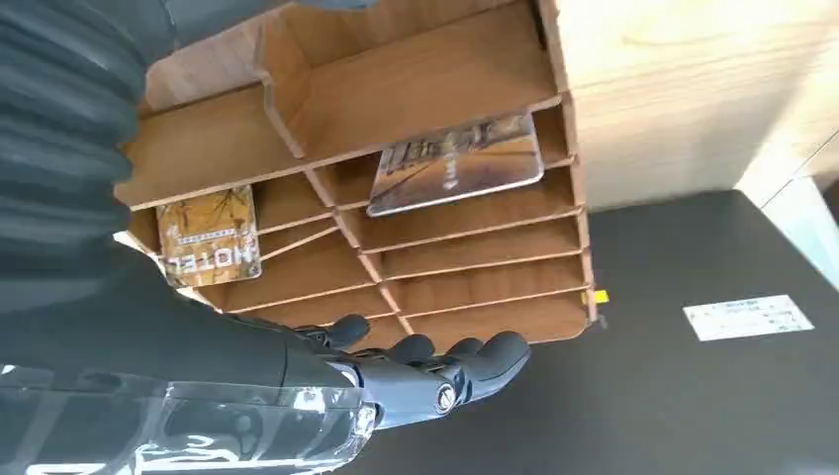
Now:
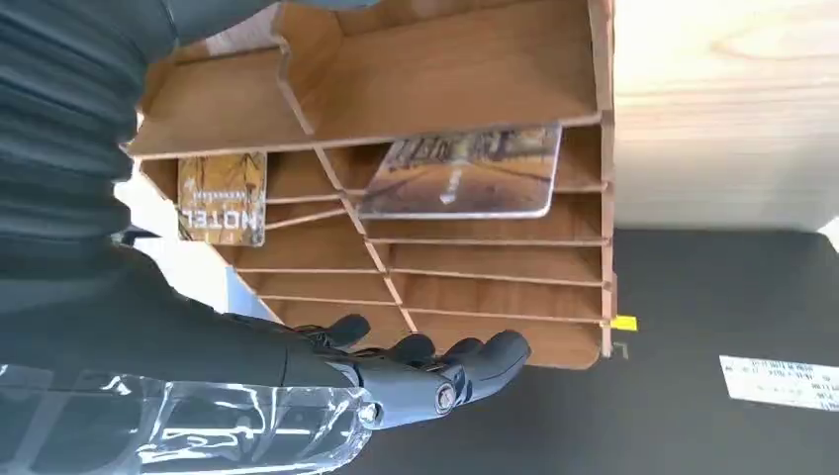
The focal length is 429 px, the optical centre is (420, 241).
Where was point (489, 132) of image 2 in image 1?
[468, 127]
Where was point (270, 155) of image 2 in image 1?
[254, 190]
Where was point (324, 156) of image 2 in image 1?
[314, 177]
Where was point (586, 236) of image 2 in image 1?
[561, 208]
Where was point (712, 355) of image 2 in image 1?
[678, 308]
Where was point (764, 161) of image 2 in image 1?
[682, 132]
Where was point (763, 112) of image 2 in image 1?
[673, 89]
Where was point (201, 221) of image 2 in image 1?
[190, 265]
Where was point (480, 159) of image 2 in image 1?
[468, 150]
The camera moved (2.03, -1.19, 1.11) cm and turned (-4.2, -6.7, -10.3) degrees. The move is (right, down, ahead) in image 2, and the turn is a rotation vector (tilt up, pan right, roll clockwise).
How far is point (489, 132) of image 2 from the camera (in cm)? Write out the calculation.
In image 1: (468, 127)
Lens distortion: small
With the camera's turn undone = (468, 127) rotated by (4.2, 6.7, 10.3) degrees = (545, 105)
Shift in x = 545 − 489 = 56 px
Pixels from centre = 545 − 420 = 125 px
Depth = (focal length × move right − pixels from centre × move ahead) ÷ shift = (429 × 2.03 − 125 × 1.11) ÷ 56 = (870.87 − 138.75) ÷ 56 = 732.12 ÷ 56 = 13.1 cm
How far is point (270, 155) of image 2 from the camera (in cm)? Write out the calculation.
In image 1: (254, 190)
Lens distortion: small
With the camera's turn undone = (254, 190) rotated by (4.2, 6.7, 10.3) degrees = (321, 136)
Shift in x = 321 − 270 = 51 px
Pixels from centre = 321 − 420 = -99 px
Depth = (focal length × move right − pixels from centre × move ahead) ÷ shift = (429 × 2.03 − (-99) × 1.11) ÷ 51 = (870.87 − (-109.89)) ÷ 51 = 980.76 ÷ 51 = 19.2 cm
